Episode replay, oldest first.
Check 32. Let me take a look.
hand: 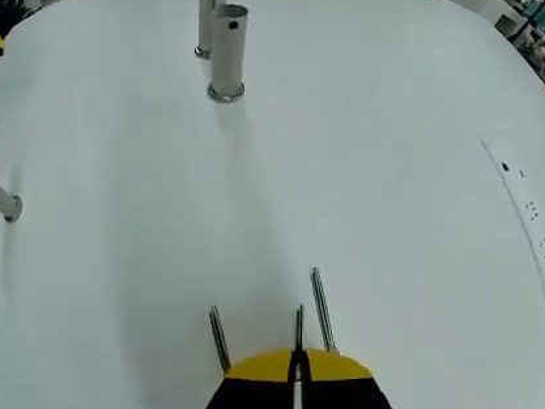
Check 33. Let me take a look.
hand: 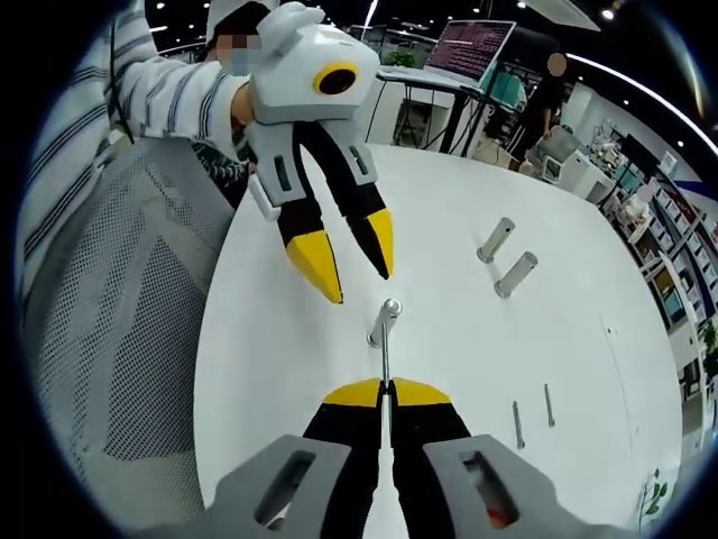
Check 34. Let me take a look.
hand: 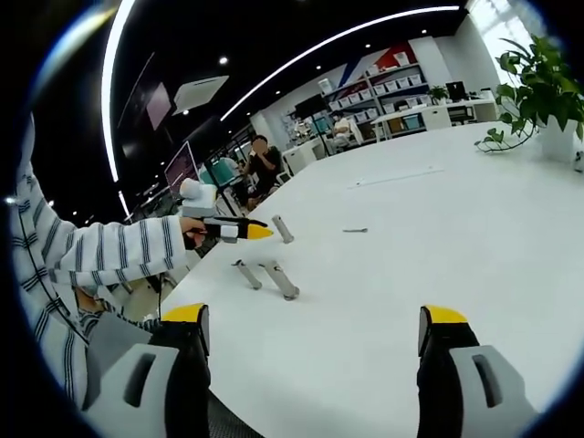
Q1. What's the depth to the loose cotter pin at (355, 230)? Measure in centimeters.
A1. 35.3

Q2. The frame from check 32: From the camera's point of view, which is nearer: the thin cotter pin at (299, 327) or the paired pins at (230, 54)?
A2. thin cotter pin

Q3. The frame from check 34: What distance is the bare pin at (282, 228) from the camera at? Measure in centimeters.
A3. 41.5

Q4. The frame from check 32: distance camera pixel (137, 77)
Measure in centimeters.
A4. 17.7

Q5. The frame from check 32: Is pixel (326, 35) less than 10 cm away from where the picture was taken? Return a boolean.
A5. False

